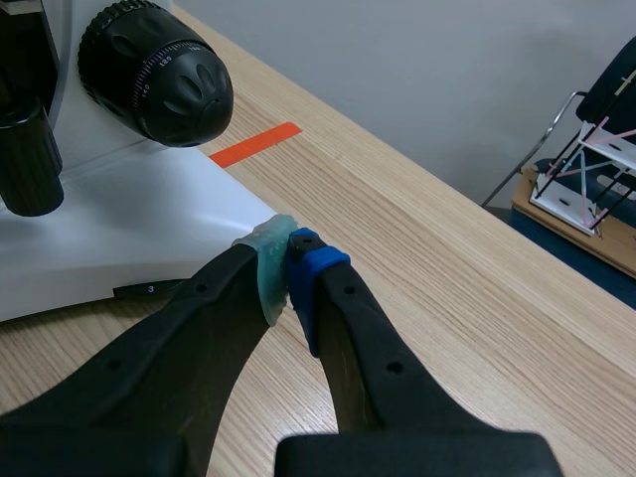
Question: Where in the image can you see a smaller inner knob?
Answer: 196,88

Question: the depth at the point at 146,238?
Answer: 8.3 inches

